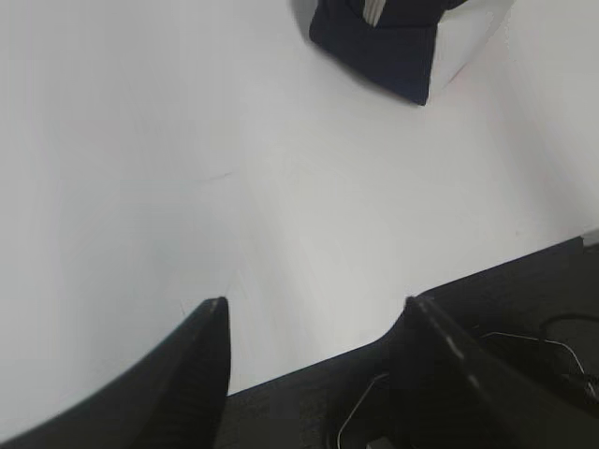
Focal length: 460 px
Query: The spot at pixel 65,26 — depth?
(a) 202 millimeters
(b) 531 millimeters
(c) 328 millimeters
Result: b
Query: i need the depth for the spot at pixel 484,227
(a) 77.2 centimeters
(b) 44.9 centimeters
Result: b
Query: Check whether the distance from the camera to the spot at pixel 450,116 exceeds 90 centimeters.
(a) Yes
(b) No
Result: b
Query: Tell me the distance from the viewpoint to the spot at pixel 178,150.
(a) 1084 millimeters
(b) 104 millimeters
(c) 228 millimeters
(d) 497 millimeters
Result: d
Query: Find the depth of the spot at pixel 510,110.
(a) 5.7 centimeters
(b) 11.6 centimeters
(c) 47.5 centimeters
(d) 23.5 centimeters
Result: c
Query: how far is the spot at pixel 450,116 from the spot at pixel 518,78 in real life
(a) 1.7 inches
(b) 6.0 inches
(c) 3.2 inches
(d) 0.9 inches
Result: c
